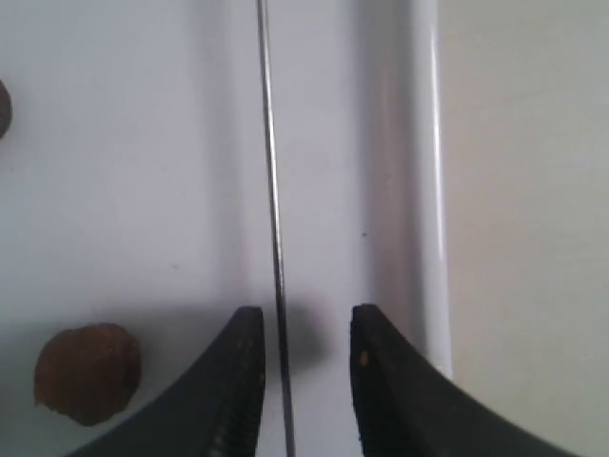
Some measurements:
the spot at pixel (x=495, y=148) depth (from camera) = 126 mm.
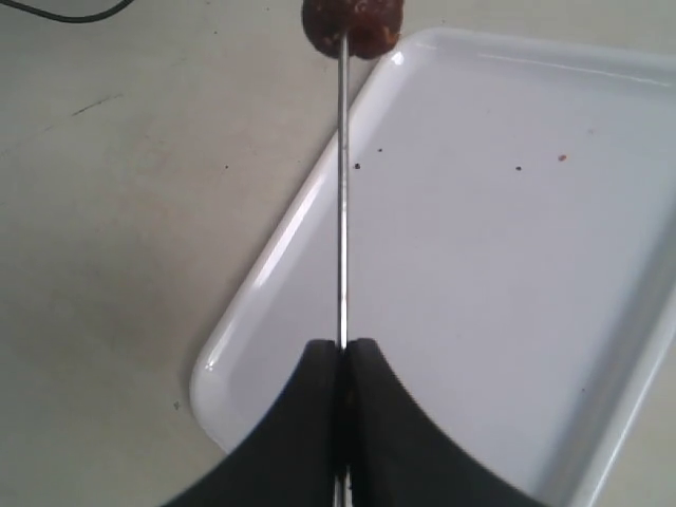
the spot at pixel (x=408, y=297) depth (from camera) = 254 mm.
